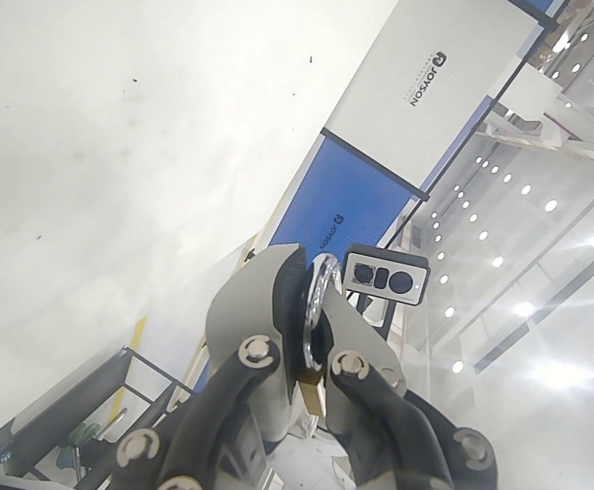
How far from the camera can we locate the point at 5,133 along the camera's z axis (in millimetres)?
128

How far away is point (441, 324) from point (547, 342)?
7.094 ft

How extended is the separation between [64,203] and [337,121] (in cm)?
305.5

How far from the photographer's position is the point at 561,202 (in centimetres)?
550.5

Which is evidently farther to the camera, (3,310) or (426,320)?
(426,320)

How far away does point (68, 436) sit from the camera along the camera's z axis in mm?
1915

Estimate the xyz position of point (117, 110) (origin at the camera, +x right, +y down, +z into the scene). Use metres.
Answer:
(-0.087, -0.065, 0.172)

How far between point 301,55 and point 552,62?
8169mm

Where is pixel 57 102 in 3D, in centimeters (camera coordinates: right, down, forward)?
(-9.6, -5.7, 14.1)

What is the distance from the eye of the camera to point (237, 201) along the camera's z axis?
1.429ft

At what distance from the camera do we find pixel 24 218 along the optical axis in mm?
157

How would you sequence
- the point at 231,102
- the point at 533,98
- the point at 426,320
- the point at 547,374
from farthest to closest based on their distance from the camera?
the point at 426,320, the point at 533,98, the point at 547,374, the point at 231,102

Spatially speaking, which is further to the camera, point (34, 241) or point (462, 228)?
point (462, 228)

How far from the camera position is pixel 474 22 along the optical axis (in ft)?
7.982

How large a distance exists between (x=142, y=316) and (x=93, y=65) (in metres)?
0.301

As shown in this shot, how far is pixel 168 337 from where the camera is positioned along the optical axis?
2882mm

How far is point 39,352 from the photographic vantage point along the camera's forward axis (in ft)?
0.766

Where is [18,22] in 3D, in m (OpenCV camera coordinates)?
(-0.090, -0.072, 0.111)

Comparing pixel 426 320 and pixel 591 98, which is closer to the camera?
pixel 591 98

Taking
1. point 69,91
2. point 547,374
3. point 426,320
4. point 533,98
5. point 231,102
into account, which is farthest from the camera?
point 426,320

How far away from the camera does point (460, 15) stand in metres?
2.454

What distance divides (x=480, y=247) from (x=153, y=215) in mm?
7536

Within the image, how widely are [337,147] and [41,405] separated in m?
2.763
